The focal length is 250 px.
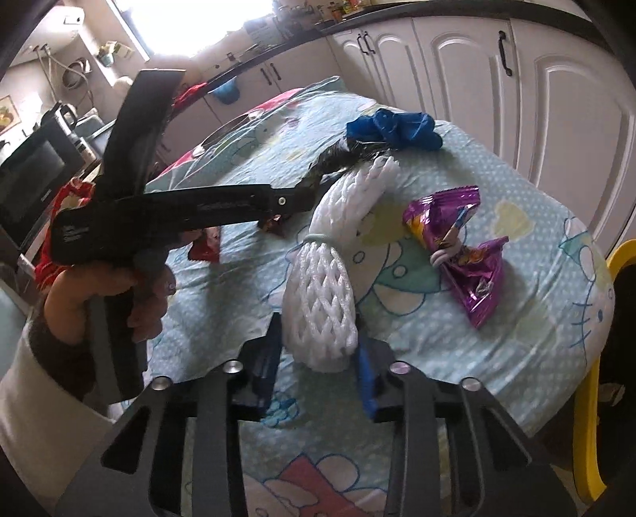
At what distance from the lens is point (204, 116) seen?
1167 millimetres

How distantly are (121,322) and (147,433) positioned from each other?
98mm

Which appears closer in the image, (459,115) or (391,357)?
(391,357)

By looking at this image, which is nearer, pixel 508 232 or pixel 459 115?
pixel 508 232

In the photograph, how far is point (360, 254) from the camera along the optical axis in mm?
153

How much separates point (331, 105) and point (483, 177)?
274 millimetres

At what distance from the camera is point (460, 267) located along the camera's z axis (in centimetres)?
10.5

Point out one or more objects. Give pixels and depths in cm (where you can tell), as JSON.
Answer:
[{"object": "white foam net", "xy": [322, 302]}, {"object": "purple wrapper", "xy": [465, 255], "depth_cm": 10.8}, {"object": "microwave", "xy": [32, 175]}]

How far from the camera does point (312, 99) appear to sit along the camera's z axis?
38.0cm

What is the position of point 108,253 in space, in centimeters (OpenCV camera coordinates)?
(-9.7, -0.4, 8.3)

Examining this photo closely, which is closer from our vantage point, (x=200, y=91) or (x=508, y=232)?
(x=508, y=232)

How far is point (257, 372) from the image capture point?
0.257 ft

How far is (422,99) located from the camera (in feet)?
2.503

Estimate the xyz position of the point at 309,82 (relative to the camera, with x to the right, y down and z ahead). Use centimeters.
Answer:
(-3.8, -110.3, 120.9)

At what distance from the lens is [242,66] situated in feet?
3.392

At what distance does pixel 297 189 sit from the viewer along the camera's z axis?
6.88 inches

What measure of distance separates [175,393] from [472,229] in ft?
0.570

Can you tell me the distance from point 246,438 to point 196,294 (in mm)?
130
